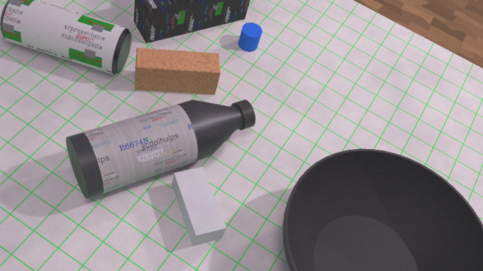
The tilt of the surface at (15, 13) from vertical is 59 deg.
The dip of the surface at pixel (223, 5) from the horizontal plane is 90 deg.
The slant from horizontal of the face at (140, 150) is 36 deg.
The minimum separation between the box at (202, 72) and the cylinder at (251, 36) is 5.9 cm.
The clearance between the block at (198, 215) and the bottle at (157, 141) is 0.5 cm.
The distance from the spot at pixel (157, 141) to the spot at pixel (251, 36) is 21.5 cm.
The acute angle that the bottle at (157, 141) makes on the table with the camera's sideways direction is 29 deg.
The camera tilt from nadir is 37 deg.
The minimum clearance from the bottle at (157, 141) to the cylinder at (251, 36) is 10.7 cm.
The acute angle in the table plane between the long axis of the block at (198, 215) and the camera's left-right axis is 69 deg.
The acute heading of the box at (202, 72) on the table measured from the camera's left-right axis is 5 deg.
